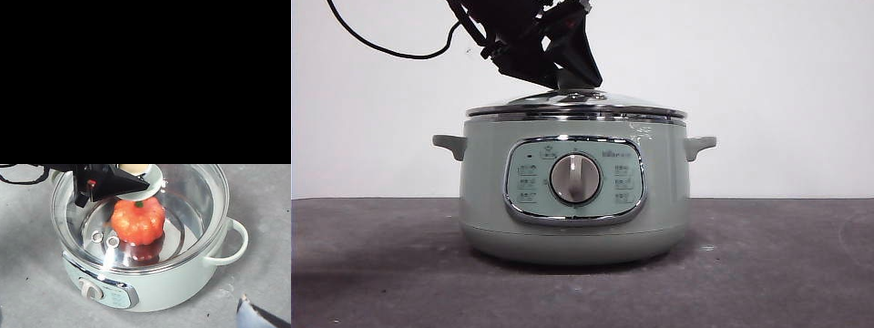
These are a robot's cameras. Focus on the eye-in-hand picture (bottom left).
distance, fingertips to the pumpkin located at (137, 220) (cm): 35.6
